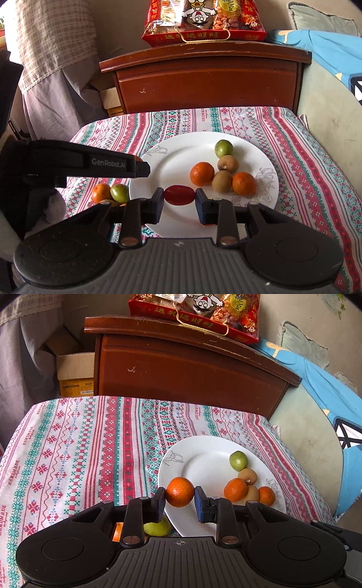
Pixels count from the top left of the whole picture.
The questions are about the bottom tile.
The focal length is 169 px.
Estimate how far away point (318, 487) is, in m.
0.284
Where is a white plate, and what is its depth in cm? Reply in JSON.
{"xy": [203, 465], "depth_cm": 24.8}
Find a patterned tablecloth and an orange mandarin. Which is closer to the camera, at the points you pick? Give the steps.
Patterned tablecloth: at (79, 452), depth: about 20.8 cm
Orange mandarin: at (179, 492), depth: about 13.7 cm
Comparison: 13.7 < 20.8
Closer: orange mandarin
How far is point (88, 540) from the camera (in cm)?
5.5
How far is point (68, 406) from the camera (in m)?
0.246
